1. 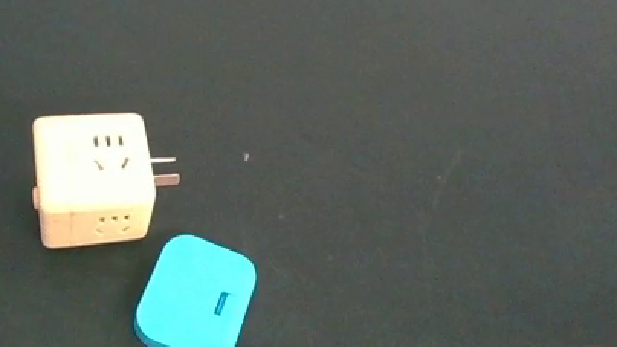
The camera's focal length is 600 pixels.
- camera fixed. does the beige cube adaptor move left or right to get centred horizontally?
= right
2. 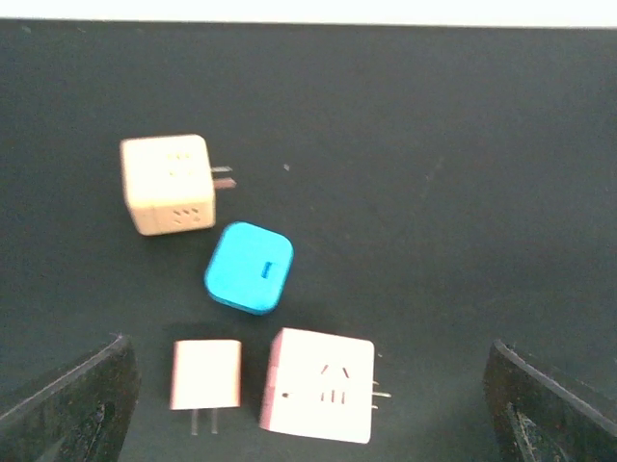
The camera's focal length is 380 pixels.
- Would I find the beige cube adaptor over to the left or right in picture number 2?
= left
